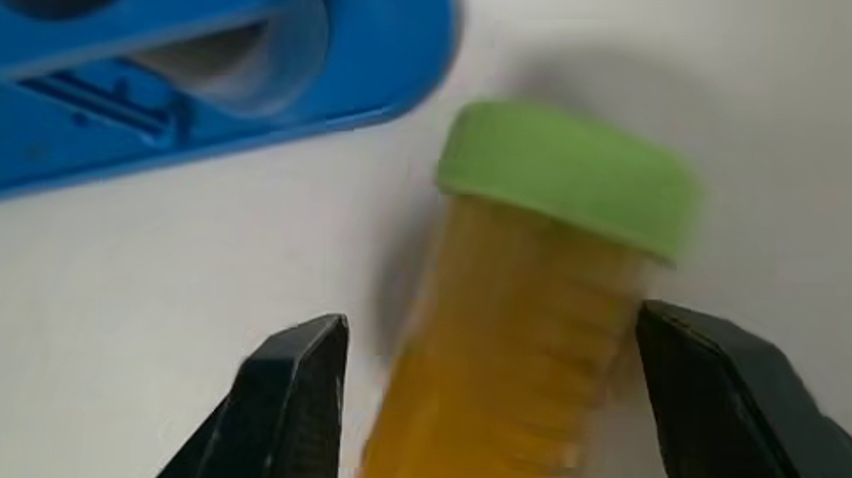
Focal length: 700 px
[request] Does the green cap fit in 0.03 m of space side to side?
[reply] Yes.
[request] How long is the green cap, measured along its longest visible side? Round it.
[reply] Around 0.03 m long.
